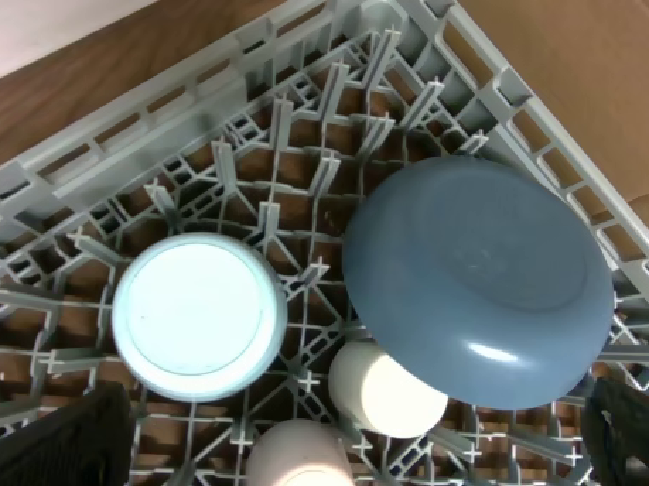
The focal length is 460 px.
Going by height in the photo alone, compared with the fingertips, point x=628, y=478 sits lower.
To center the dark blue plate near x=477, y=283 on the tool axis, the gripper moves 8 centimeters right and 6 centimeters down.
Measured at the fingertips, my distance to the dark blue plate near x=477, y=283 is 20 centimeters.
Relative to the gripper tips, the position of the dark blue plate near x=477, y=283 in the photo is higher.
